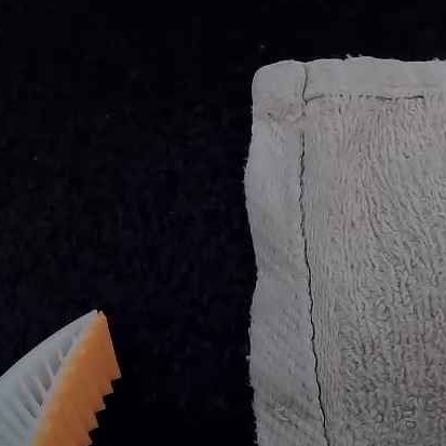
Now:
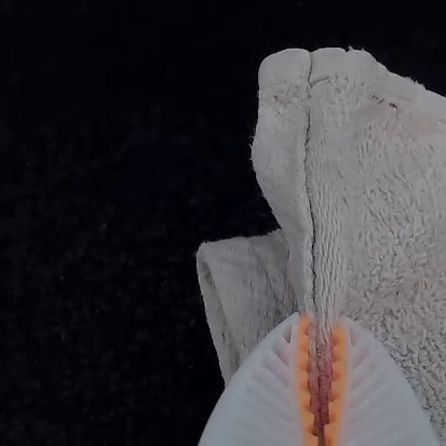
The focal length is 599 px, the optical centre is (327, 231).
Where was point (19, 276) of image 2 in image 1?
out of view
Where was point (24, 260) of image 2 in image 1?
out of view
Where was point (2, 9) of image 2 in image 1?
out of view
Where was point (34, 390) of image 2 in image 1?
out of view
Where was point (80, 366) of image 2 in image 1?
out of view
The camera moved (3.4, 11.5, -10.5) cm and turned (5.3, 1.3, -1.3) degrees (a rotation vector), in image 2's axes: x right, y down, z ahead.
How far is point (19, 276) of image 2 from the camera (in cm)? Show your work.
Same point in image 1: out of view, so can't triangulate
Depth ~ 16.5 cm
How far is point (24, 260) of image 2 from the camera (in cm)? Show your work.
Same point in image 1: out of view, so can't triangulate
Depth ~ 16.7 cm
